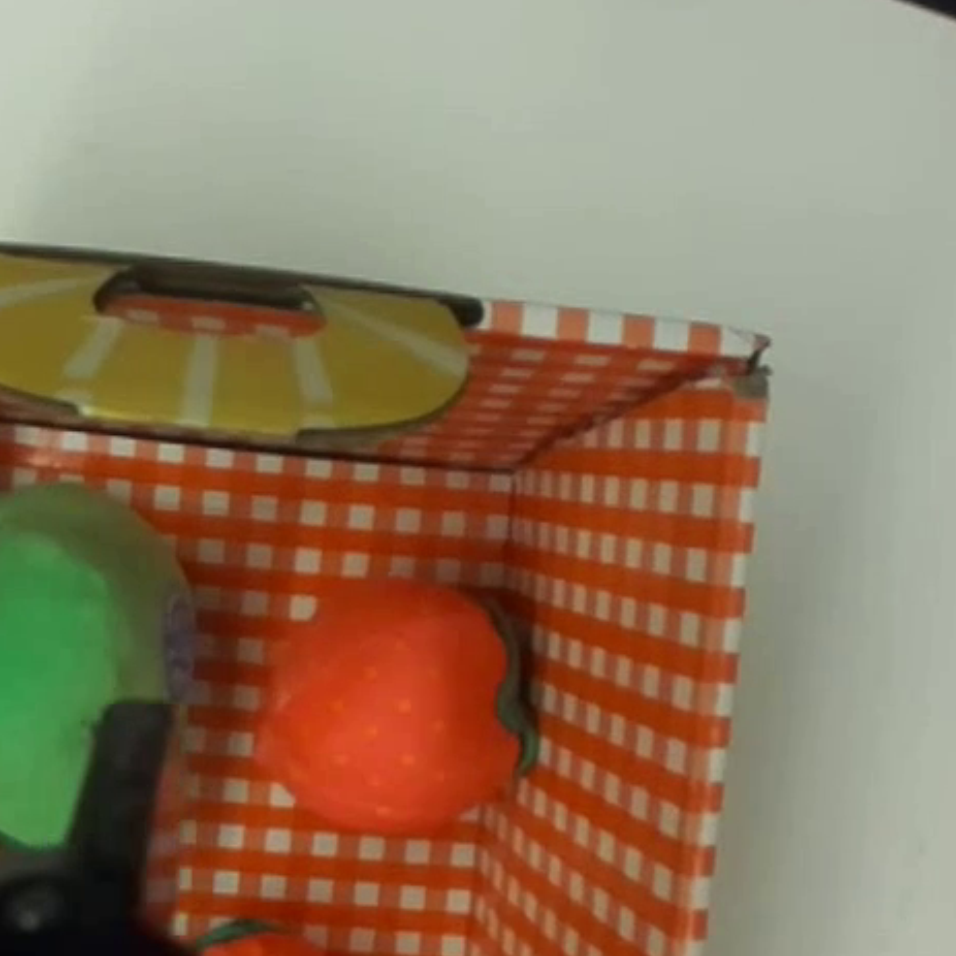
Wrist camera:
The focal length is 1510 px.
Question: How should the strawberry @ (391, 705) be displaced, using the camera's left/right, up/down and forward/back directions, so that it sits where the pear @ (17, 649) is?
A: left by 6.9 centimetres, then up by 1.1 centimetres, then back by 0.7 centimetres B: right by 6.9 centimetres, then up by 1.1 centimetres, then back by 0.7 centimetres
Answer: A

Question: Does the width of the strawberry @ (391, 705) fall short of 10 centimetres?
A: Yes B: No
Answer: A

